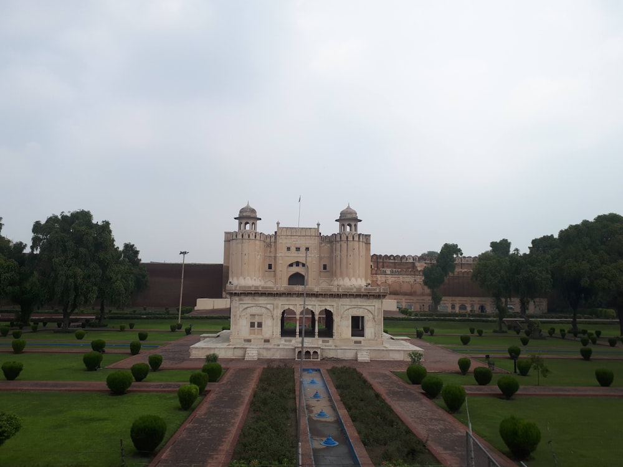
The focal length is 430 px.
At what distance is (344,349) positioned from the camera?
27.8 m

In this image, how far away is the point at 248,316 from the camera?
94.1 ft

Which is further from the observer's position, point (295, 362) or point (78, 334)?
point (78, 334)

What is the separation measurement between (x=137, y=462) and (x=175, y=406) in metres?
5.20

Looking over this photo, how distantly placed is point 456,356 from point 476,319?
25.2 meters

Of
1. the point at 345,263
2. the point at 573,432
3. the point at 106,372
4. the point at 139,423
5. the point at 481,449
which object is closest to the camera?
the point at 481,449

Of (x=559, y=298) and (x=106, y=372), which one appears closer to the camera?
(x=106, y=372)

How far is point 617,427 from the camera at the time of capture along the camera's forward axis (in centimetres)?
1392

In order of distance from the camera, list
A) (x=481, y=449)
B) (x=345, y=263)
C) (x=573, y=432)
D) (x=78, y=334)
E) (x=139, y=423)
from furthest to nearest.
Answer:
(x=345, y=263) → (x=78, y=334) → (x=573, y=432) → (x=139, y=423) → (x=481, y=449)

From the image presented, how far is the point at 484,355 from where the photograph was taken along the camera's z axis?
30.1 meters

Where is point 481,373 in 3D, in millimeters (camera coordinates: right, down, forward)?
(7808, 6409, 19625)

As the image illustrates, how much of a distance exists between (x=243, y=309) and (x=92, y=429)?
16.1m

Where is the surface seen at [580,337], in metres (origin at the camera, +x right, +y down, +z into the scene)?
(26.44, 10.20, 42.12)

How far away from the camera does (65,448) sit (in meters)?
11.2

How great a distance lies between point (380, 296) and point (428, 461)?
60.7 ft

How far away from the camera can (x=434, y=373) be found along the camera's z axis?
2319cm

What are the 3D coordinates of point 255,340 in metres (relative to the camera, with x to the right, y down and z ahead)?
(-3.69, 7.07, 28.36)

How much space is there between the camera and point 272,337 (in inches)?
1121

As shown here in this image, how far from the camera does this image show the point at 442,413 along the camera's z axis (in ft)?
50.5

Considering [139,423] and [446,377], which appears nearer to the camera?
[139,423]

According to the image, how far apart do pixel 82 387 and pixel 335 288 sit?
1610cm

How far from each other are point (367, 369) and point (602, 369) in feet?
37.4

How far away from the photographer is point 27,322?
3959 cm
